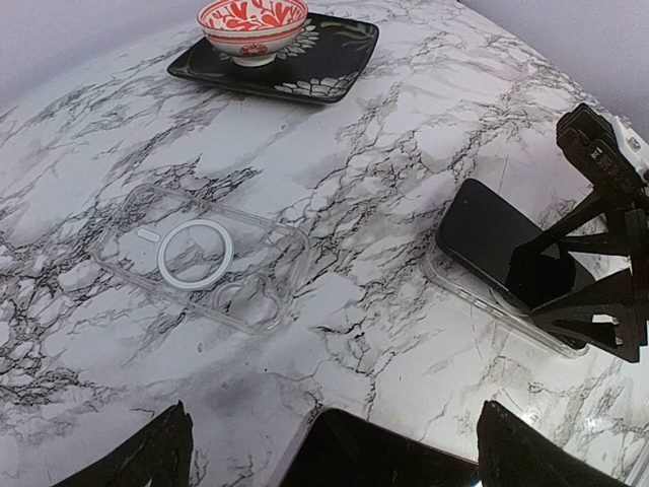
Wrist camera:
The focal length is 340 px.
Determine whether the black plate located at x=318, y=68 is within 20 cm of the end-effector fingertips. no
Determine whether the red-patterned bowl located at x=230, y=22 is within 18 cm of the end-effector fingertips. no
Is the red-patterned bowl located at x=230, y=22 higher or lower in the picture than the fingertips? higher
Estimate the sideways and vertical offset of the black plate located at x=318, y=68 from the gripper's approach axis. left 1.5 cm / up 12.6 cm
